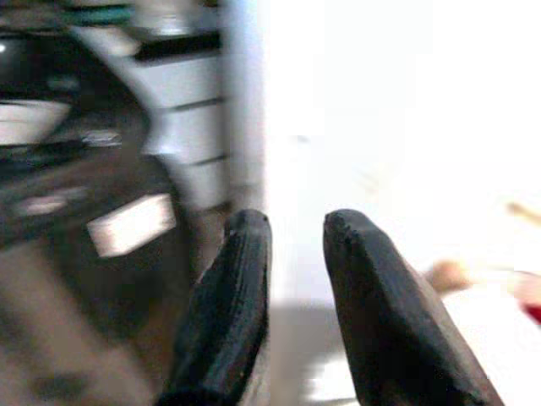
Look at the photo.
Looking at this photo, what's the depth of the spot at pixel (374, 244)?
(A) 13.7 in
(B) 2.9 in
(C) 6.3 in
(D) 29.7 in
(B)

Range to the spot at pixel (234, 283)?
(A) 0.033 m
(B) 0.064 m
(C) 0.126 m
(B)

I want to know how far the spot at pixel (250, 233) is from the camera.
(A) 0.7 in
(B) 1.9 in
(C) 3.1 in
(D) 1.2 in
(C)

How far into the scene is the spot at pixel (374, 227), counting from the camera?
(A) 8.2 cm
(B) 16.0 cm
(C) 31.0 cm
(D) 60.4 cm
(A)

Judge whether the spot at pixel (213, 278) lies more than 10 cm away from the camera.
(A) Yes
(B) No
(B)

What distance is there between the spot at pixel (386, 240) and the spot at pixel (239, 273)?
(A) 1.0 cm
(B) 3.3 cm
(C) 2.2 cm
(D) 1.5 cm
(B)

